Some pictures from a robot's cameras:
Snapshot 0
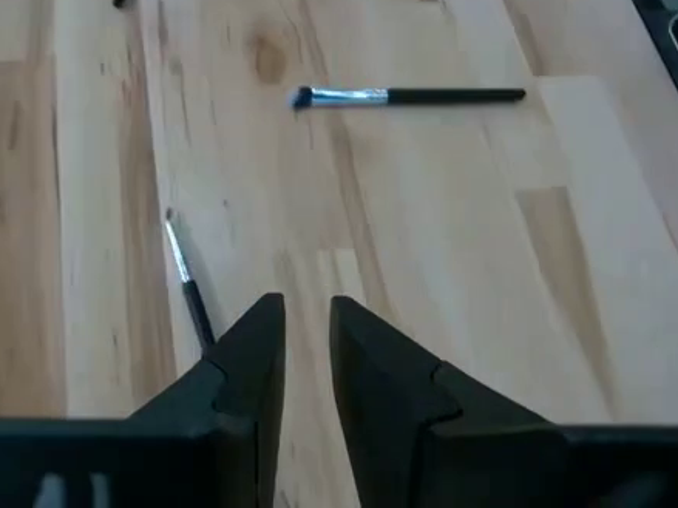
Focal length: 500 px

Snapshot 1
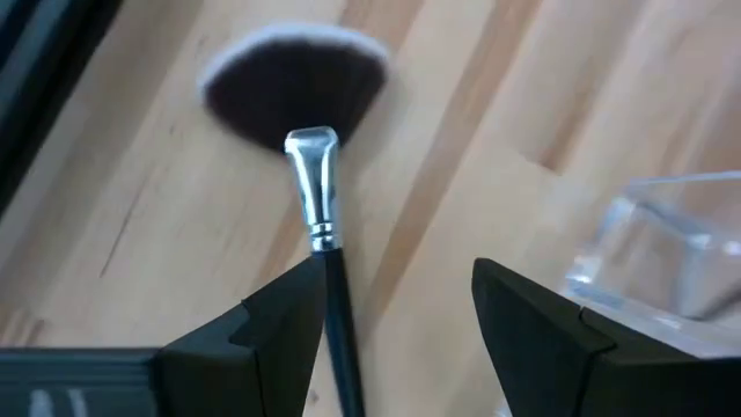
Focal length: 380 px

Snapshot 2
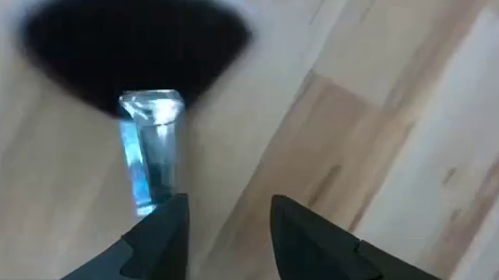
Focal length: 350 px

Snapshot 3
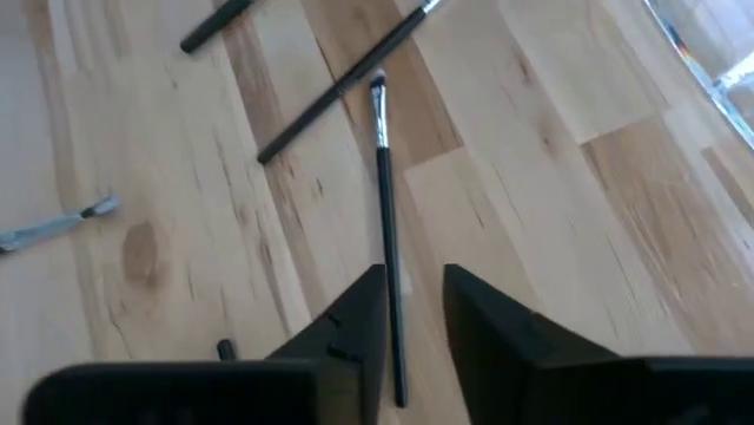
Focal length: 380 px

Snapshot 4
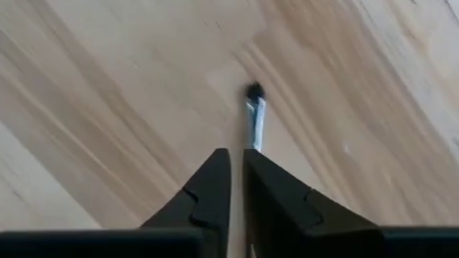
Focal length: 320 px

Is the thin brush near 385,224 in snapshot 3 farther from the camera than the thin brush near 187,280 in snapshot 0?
no
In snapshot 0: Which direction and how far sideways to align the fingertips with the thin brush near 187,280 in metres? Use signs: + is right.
-0.047
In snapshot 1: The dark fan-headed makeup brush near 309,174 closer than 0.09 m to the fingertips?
yes
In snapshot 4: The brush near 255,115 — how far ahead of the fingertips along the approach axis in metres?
0.050
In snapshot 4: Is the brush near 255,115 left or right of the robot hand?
right
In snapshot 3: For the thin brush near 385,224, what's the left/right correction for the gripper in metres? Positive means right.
-0.009
